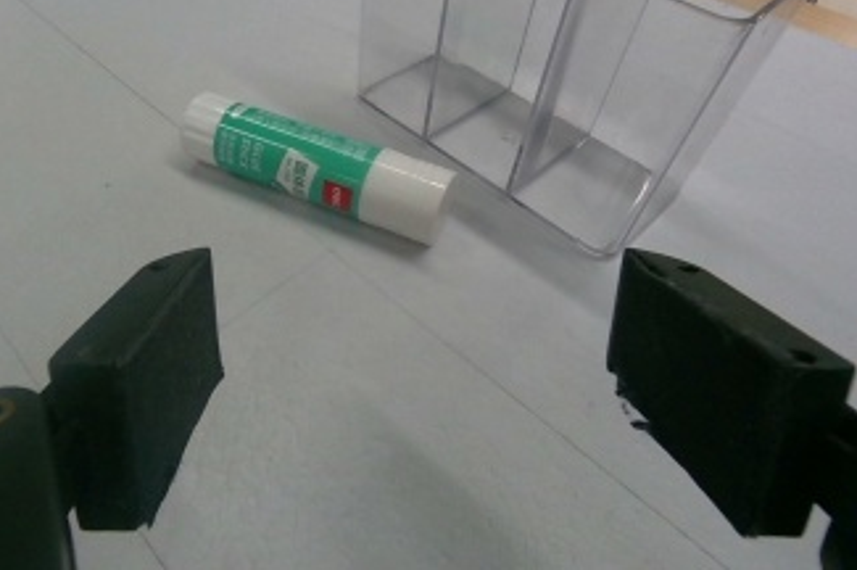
proximity winner the organizer vs the white ribbed cap at (x=209, y=104)	organizer
